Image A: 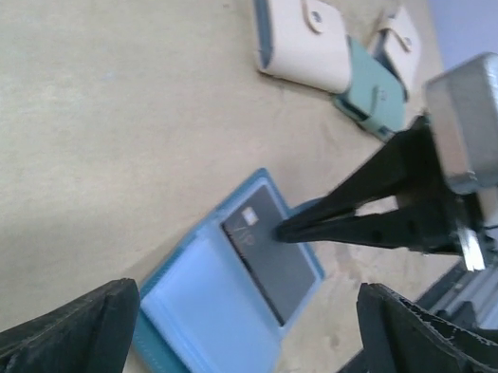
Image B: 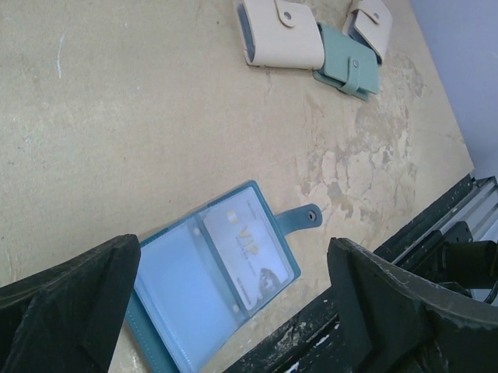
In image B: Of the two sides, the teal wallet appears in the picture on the right.
